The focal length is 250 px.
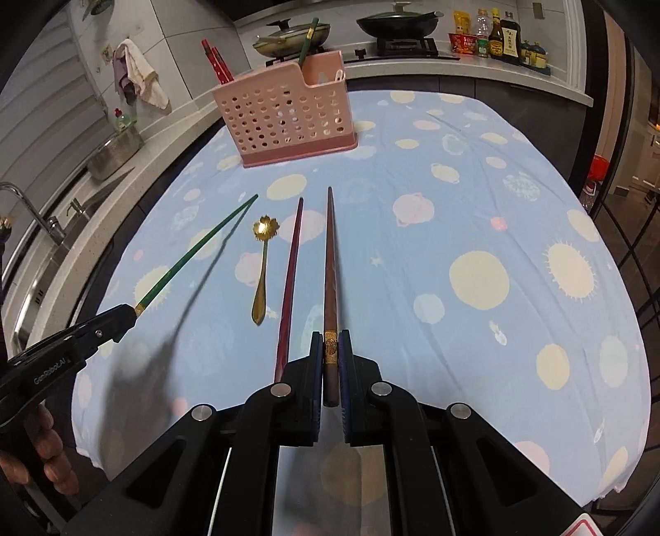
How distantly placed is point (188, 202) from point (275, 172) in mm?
149

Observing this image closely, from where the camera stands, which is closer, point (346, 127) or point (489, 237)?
point (489, 237)

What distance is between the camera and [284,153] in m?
0.343

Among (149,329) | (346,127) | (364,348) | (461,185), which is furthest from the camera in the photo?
(346,127)

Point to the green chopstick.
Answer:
[194, 250]

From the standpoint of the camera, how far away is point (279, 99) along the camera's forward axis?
270 millimetres

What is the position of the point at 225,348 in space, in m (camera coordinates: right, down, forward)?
(-0.086, 0.058, 0.188)

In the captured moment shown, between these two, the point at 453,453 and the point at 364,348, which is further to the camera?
the point at 364,348

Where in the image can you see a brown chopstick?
(330, 264)

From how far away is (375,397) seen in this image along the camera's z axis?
7.5cm

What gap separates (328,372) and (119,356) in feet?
0.851

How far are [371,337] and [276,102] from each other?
30.7 cm

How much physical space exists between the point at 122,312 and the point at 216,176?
11.94 inches

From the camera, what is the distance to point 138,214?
1.357ft

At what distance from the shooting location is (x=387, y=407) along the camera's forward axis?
0.071 metres

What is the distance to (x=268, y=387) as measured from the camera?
7.8 centimetres

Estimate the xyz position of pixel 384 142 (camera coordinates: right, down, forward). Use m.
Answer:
(0.076, -0.195, 0.327)

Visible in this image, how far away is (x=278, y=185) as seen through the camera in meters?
0.308

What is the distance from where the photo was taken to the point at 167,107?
64.5 centimetres
